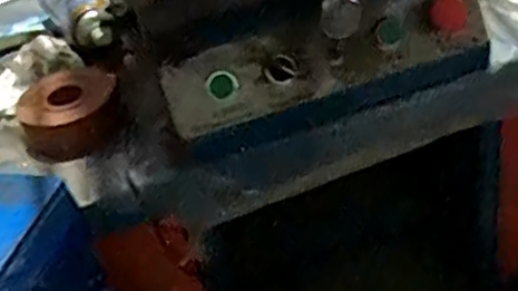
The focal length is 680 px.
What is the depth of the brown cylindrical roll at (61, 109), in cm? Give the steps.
Opposite edges: (15, 114), (119, 114)
Physical size ~ 10.8 cm
Apparent size = 119 - 15 = 104 px
Distance = focal length * physical size / apparent size = 680 * 10.8 / 104 = 70.6 cm
